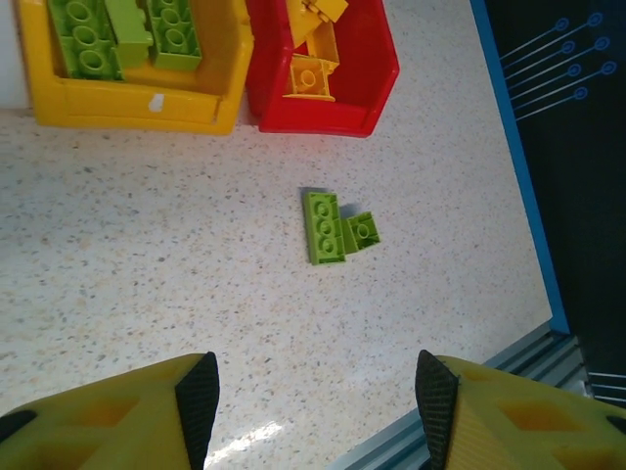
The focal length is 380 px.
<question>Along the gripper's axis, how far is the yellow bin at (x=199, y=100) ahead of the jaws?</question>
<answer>The along-axis distance from the fingertips to the yellow bin works out to 7.8 in.</answer>
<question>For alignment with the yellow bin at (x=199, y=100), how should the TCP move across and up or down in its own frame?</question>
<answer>To center the yellow bin at (x=199, y=100) on the tool axis, the gripper moves 3.2 in left and 1.5 in up.</answer>
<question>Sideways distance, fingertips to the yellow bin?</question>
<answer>Laterally, the yellow bin lies away from the gripper tips by 3.2 in left.</answer>
